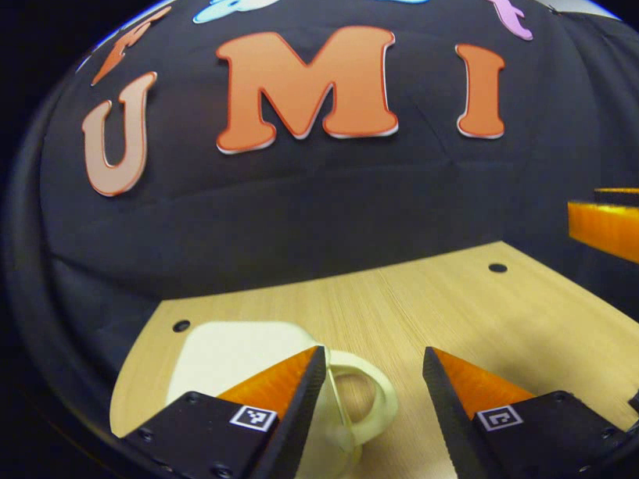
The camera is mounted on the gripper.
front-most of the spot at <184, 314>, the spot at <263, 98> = spot at <263, 98>
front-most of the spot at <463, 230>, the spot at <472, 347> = spot at <472, 347>
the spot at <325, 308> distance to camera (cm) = 63.5
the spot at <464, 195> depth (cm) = 59.9
